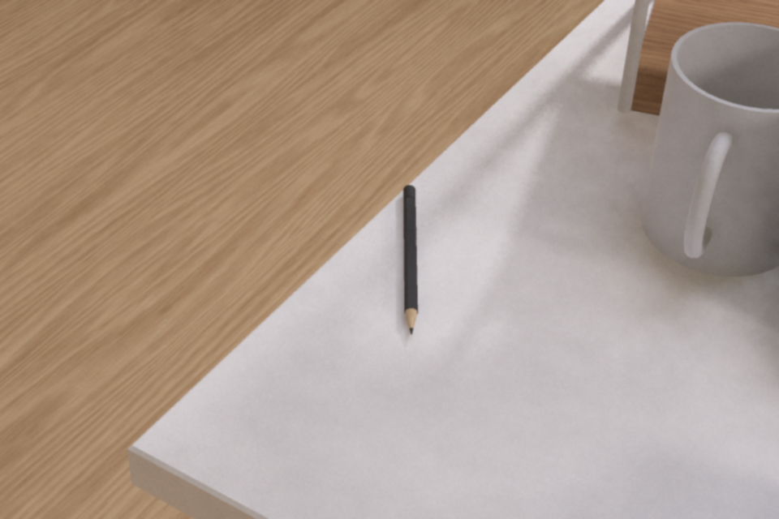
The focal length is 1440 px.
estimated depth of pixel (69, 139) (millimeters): 2230
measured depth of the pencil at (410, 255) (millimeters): 818
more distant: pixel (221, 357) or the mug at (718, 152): pixel (221, 357)
